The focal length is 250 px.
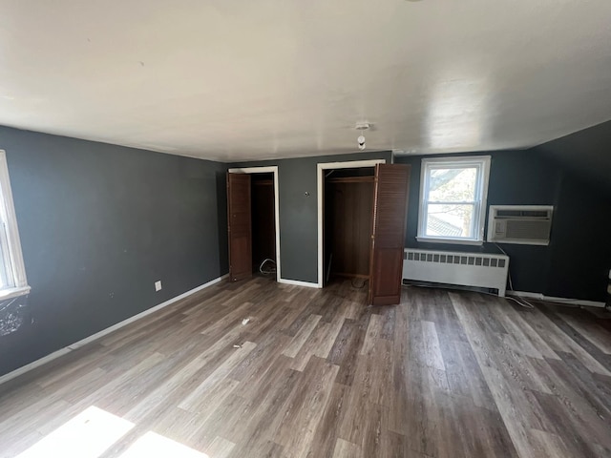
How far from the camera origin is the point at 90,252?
2.60 m

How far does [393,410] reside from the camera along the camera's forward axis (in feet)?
5.84

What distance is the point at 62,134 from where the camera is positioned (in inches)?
90.0

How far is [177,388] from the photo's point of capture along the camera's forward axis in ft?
6.53

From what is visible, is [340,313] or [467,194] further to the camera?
[467,194]

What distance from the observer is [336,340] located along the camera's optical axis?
104 inches

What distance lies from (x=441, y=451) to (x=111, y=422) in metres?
2.18

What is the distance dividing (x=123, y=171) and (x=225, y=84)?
2322 mm

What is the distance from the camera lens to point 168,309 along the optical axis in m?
3.33

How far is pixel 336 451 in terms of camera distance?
1.50 metres

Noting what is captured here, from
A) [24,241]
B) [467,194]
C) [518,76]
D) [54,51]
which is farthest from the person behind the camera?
[467,194]

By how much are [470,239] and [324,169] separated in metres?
2.57

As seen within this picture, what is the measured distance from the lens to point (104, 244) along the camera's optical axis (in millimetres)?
2723

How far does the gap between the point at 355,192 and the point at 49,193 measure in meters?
3.94

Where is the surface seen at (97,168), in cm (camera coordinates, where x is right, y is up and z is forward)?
(-223, 65, 263)

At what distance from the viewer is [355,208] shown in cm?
446

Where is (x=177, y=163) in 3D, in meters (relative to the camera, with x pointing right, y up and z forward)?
(-1.84, 0.93, 3.50)

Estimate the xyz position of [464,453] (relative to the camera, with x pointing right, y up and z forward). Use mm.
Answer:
(959, -1356, 1479)

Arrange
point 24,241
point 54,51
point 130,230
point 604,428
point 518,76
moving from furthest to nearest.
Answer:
point 130,230
point 24,241
point 604,428
point 518,76
point 54,51

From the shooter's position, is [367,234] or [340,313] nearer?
[340,313]

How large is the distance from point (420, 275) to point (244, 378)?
310cm

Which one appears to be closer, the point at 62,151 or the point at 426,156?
the point at 62,151

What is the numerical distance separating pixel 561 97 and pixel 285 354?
2849 millimetres
